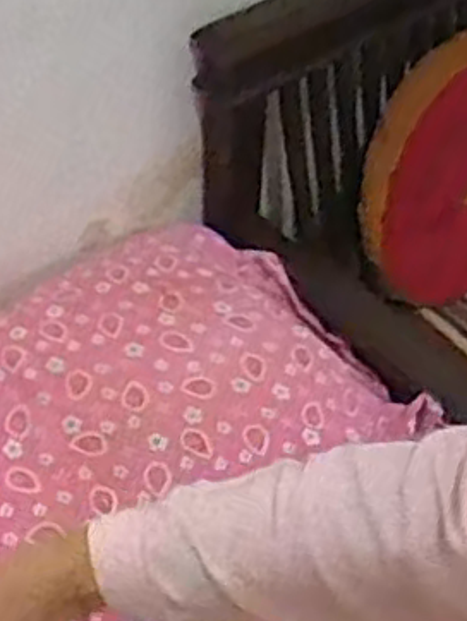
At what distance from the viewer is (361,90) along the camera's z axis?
1.248 metres

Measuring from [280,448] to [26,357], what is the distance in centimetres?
26.0

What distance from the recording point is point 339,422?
979 millimetres

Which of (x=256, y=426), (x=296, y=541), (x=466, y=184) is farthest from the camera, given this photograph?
(x=466, y=184)

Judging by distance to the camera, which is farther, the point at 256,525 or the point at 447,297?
the point at 447,297

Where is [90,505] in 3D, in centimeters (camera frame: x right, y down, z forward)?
(-12.9, 17.6, 89.1)

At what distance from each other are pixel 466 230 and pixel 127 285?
21.55 inches

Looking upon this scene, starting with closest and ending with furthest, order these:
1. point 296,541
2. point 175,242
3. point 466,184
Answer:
1. point 296,541
2. point 175,242
3. point 466,184

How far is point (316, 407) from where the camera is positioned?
0.974m

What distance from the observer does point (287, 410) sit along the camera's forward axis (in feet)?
3.144

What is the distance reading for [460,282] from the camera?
1.404 m

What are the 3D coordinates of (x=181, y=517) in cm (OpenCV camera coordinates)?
(-2.5, 9.7, 46.2)

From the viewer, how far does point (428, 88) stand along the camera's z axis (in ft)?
4.285

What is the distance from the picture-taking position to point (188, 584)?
1.522ft

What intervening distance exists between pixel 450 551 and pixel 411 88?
0.945 meters

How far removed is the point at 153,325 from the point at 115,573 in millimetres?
542

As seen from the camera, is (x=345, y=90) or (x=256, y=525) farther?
(x=345, y=90)

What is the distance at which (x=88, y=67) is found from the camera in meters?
1.058

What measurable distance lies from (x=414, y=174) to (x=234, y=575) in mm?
912

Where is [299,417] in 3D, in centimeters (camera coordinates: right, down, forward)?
(6.4, 10.5, 95.9)

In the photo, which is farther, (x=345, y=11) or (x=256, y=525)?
(x=345, y=11)

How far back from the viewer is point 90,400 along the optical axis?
940 mm

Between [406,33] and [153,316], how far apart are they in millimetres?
511
